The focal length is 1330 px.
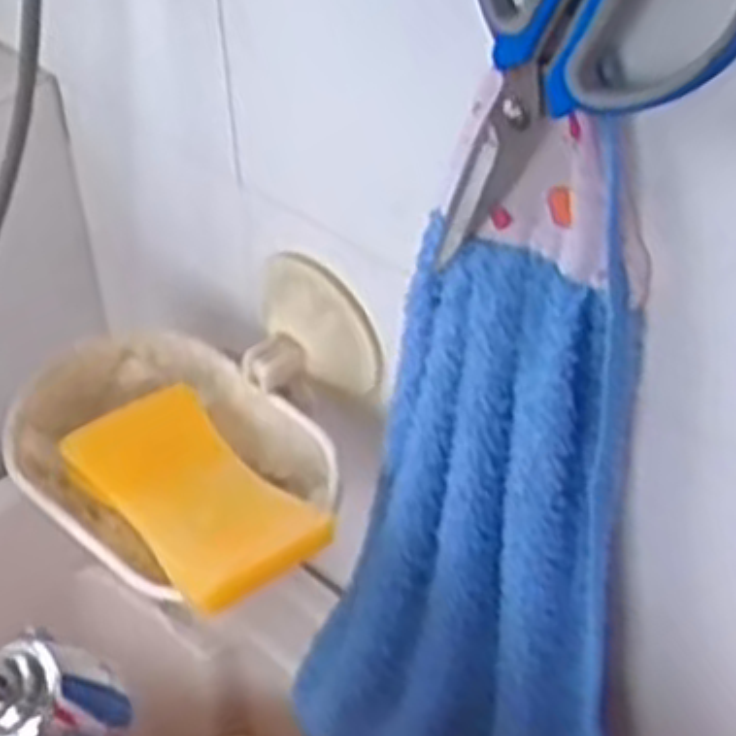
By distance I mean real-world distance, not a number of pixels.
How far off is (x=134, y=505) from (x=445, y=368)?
0.444 feet

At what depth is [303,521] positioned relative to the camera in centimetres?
46.0

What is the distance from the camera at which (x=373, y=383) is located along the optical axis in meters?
0.531

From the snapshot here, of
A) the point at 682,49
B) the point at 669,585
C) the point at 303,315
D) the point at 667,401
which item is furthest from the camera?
the point at 303,315

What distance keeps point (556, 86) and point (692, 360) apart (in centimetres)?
10.1

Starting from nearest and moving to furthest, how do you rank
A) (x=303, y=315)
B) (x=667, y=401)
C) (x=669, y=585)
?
(x=667, y=401), (x=669, y=585), (x=303, y=315)

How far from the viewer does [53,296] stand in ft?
2.160

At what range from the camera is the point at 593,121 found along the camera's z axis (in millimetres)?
365

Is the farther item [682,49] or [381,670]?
[381,670]

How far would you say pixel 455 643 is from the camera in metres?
0.529

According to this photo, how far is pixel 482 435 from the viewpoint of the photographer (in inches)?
17.88

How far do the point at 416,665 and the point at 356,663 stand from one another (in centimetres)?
3.1

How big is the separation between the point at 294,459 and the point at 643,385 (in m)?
0.154

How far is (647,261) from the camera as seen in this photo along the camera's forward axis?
39.8 centimetres

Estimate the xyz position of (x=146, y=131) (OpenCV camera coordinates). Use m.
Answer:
(-0.095, -0.101, 0.565)

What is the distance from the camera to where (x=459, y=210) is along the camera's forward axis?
1.349 ft

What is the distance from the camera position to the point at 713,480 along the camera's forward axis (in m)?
0.428

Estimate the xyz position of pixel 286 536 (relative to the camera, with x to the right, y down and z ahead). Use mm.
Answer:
(-28, 58, 457)

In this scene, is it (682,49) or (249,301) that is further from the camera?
(249,301)

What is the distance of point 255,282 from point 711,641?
23.3 cm

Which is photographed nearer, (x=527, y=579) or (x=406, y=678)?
(x=527, y=579)

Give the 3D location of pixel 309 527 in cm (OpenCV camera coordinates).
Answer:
(-2.0, 5.5, 45.9)

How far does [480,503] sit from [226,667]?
0.251 metres
